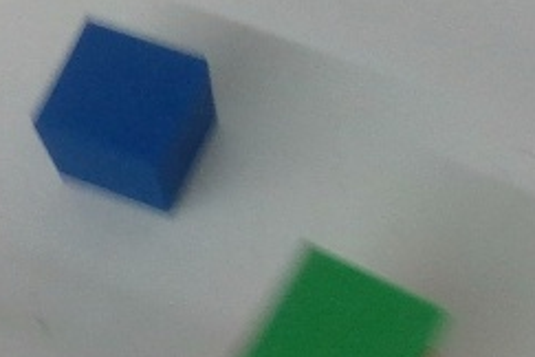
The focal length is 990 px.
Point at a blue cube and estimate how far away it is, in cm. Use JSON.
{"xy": [124, 122], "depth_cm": 36.5}
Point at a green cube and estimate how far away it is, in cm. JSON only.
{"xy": [340, 349], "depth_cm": 28.3}
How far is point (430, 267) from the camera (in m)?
0.41
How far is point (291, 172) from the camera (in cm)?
41.6
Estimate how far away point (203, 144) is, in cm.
41.7
